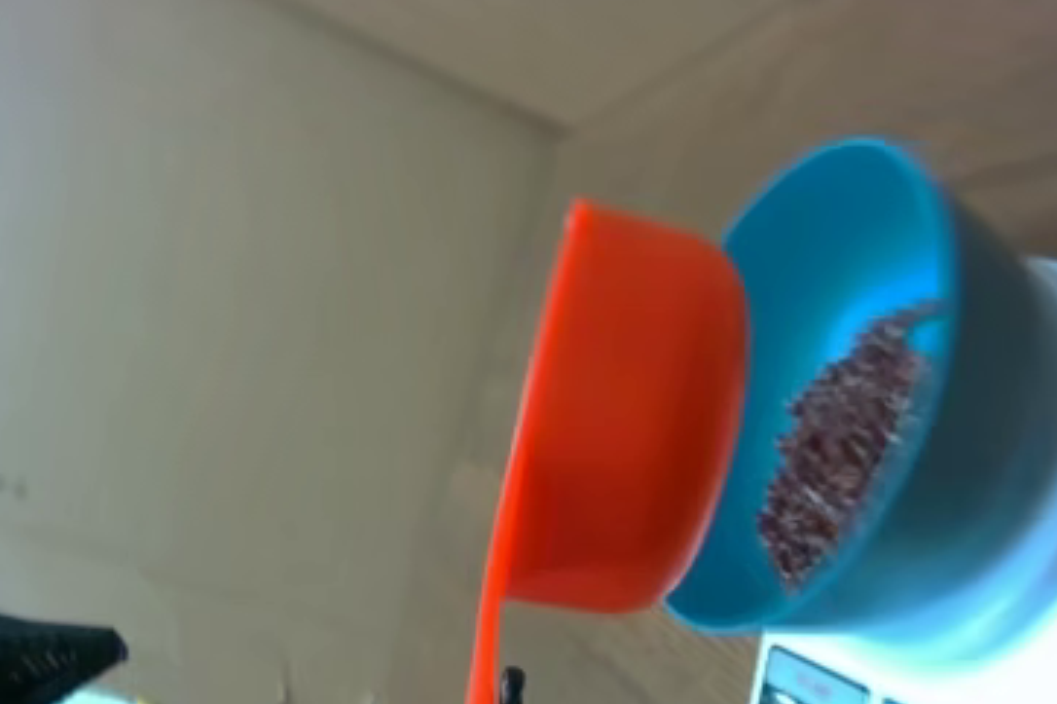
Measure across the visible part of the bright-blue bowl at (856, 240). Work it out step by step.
True span ~ 13.2 cm
Edges: (845, 623), (919, 164)
Span in the image = sqrt((919 - 845)**2 + (623 - 164)**2) = 465 px
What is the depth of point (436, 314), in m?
1.076
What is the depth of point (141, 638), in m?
1.084
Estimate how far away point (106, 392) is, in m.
1.014
